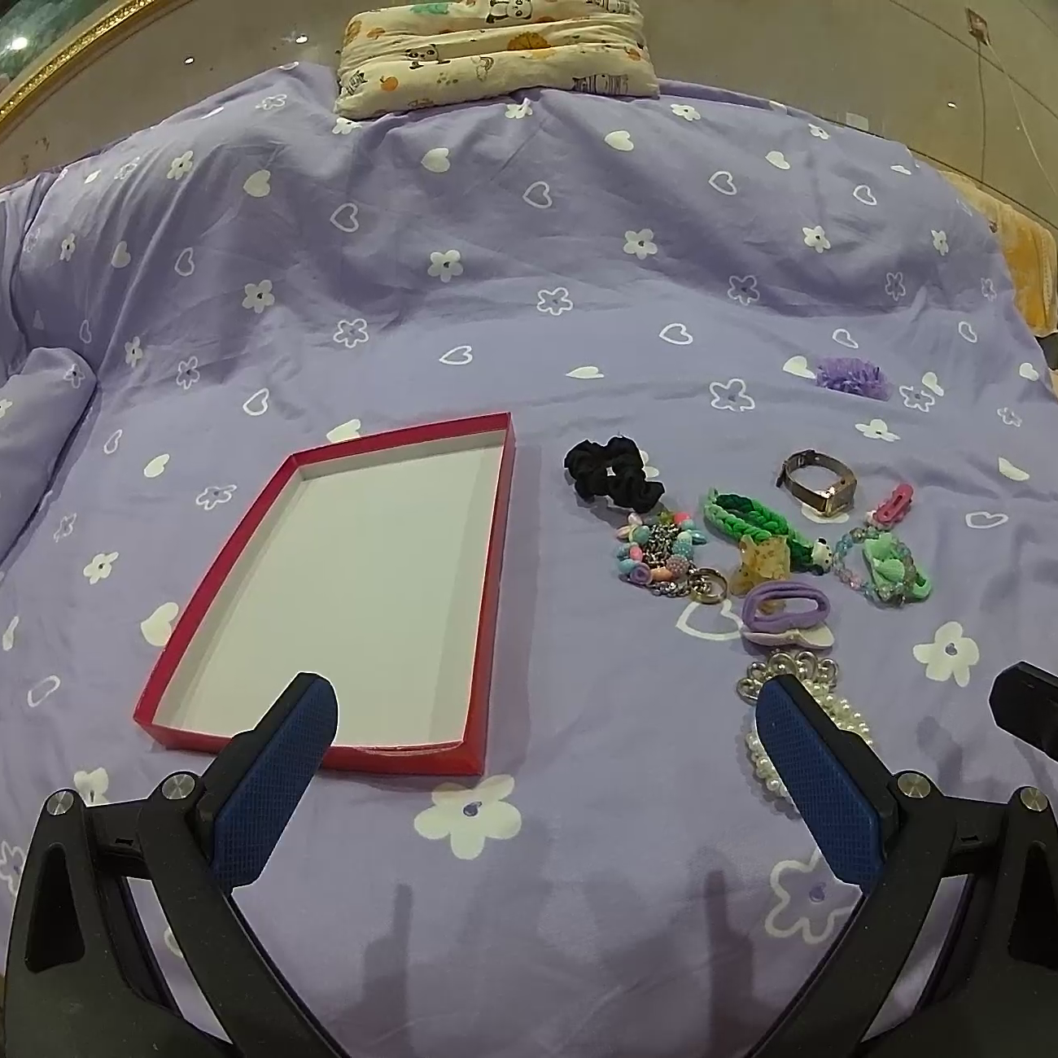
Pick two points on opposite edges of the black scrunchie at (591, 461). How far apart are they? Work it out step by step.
True size: about 5.1 cm
Edges: (582, 498), (641, 458)
Size in the image = sqrt((641 - 582)^2 + (498 - 458)^2) = 71 px
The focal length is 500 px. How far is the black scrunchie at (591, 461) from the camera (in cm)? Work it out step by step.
Distance = focal length * true size / size in the image = 500 * 5.1 / 71 = 35.9 cm
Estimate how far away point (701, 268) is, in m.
0.552
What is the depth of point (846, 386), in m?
0.417
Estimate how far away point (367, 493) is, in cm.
38.8
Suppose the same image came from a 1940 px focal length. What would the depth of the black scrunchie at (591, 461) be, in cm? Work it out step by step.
Distance = focal length * true size / size in the image = 1940 * 5.1 / 71 = 139.4 cm
